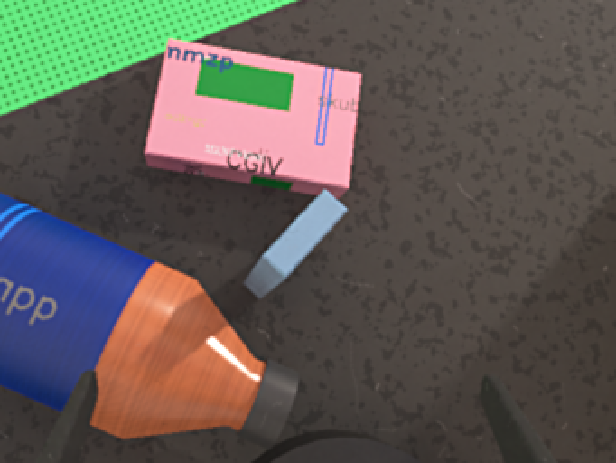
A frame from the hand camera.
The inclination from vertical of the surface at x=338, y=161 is 90 deg.
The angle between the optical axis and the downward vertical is 15 deg.
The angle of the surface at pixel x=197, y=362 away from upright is 60 deg.
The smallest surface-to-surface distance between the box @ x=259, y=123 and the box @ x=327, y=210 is 0.020 m.
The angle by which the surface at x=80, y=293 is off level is 16 deg.
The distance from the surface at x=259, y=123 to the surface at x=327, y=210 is 0.082 m.
